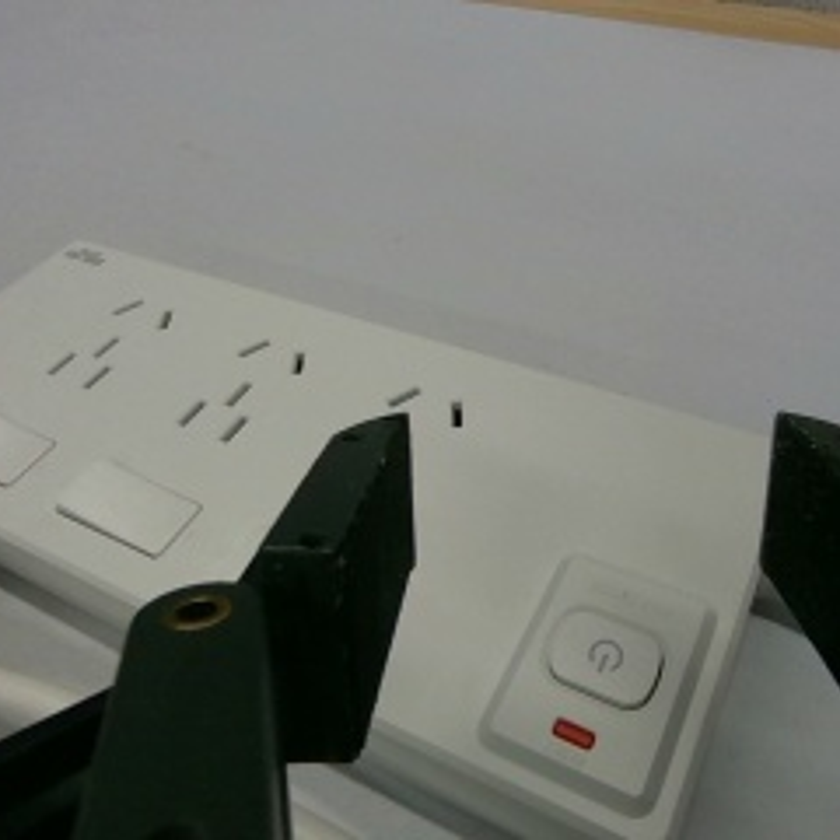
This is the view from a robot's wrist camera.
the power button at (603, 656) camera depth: 12.6 centimeters
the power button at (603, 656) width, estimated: 1.8 centimeters
